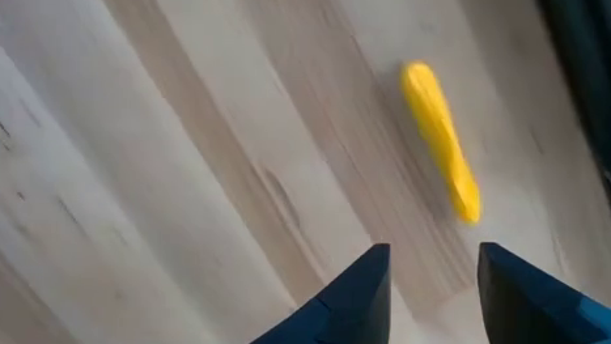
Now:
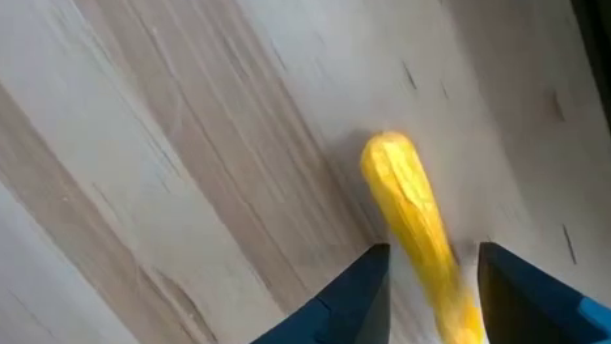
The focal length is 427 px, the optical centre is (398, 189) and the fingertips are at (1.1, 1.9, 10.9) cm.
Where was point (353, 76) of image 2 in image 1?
[393, 27]
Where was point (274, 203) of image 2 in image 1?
[342, 114]
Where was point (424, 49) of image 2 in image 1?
[438, 8]
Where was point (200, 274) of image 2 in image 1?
[290, 167]
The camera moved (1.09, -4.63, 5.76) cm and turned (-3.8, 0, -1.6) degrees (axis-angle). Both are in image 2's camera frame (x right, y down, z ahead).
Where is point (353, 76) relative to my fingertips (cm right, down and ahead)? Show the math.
Match in image 1: (393, 27)
Lens distortion: small
With the camera's turn undone = (393, 27) rotated by (3.8, 0, 1.6) degrees = (398, -6)
Parallax in y = -6 − 76 = -82 px
Pixels from centre = -6 − 189 = -195 px
Depth = (focal length × move down − pixels from centre × move ahead) / parallax = (427 × (-4.63) − (-195) × 5.76) / (-82) = (-1977.01 − (-1123.2)) / (-82) = -853.81 / (-82) = 10.4 cm
Right of the camera = (x − centre x) × depth / focal length = (353 − 398) × 10.4 / 427 = -1.1 cm
Down from the camera = (y − centre y) × depth / focal length = (76 − 189) × 10.4 / 427 = -2.8 cm
Offset = (right, down, depth) − fingertips = (-1.1, -2.8, 10.4) − (1.1, 1.9, 10.9) = (-2.2, -4.7, -0.5) cm
Between the fingers? no
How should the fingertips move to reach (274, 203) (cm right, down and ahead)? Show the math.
Match in image 1: (342, 114)
Lens distortion: small
With the camera's turn undone = (342, 114) rotated by (3.8, 0, 1.6) degrees = (344, 83)
Parallax in y = 83 − 203 = -120 px
Pixels from centre = 83 − 189 = -106 px
Depth = (focal length × move down − pixels from centre × move ahead) / parallax = (427 × (-4.63) − (-106) × 5.76) / (-120) = (-1977.01 − (-610.56)) / (-120) = -1366.45 / (-120) = 11.4 cm
Right of the camera = (x − centre x) × depth / focal length = (274 − 398) × 11.4 / 427 = -3.3 cm
Down from the camera = (y − centre y) × depth / focal length = (203 − 189) × 11.4 / 427 = 0.4 cm
Offset = (right, down, depth) − fingertips = (-3.3, 0.4, 11.4) − (1.1, 1.9, 10.9) = (-4.4, -1.5, 0.5) cm
Between the fingers? maybe
